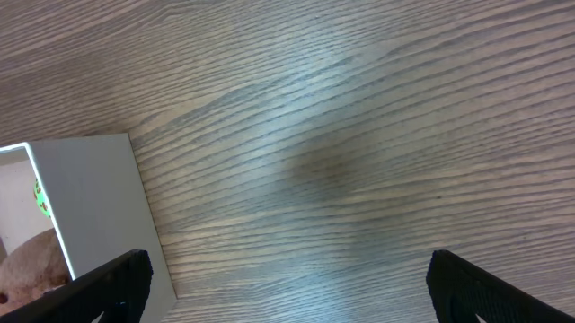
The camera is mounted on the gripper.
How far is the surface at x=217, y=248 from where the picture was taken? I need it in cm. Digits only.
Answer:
29.8
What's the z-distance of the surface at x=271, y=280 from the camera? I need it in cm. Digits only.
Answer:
29.6
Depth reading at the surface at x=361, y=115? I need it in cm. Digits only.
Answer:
26.2
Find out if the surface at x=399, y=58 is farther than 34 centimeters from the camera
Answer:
nope
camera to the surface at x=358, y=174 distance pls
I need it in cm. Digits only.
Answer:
27.0
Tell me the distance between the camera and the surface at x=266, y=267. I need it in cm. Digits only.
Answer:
29.5
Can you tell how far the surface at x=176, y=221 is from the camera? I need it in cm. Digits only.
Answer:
29.8
